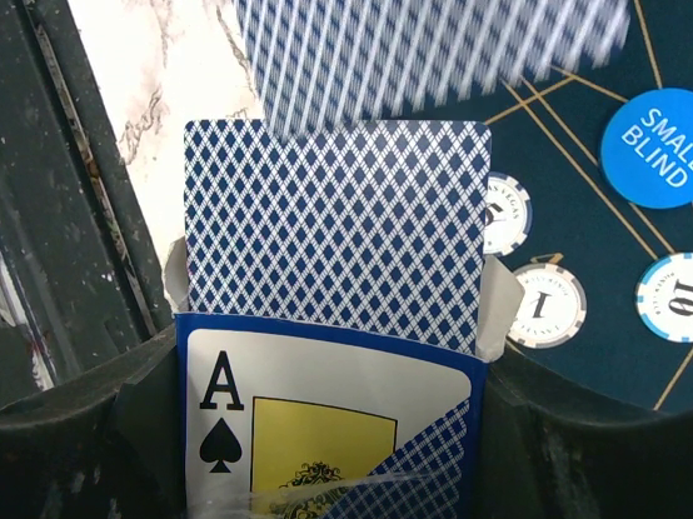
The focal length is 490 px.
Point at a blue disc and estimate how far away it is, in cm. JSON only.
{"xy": [666, 141], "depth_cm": 20.5}
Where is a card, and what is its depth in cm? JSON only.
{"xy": [299, 407], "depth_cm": 10.0}
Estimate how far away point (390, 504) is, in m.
0.100
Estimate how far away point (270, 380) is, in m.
0.101
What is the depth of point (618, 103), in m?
0.211
